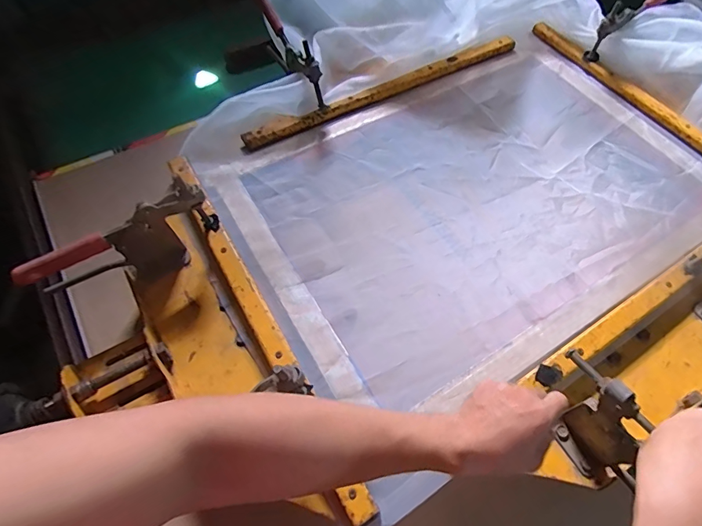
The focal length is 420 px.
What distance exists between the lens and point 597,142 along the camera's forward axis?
2.324 feet

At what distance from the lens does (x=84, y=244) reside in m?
0.563

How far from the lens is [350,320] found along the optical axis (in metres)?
0.564

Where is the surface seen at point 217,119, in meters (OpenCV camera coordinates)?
(-0.219, -0.241, 0.725)

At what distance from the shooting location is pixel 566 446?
1.546ft

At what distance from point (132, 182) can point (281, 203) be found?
0.398m

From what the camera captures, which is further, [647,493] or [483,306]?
[483,306]

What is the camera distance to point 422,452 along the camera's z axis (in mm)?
364

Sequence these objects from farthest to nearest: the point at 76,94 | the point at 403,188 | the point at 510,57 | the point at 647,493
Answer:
1. the point at 76,94
2. the point at 510,57
3. the point at 403,188
4. the point at 647,493

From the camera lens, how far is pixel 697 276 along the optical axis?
0.553 meters

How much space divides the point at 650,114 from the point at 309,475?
844mm

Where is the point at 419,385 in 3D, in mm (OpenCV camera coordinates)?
(86, 152, 507)

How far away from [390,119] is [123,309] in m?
0.547

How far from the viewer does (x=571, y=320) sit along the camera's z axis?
532 mm

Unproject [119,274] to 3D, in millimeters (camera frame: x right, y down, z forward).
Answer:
(-324, 16, 630)

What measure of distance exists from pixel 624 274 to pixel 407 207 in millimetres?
337

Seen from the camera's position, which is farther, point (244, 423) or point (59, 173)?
point (59, 173)

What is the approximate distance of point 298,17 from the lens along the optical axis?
975 millimetres

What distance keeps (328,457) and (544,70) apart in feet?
2.799

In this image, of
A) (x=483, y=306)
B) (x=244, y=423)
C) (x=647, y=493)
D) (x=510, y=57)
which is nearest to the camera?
(x=647, y=493)

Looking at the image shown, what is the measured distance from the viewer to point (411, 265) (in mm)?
600

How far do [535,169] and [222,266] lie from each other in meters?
0.535
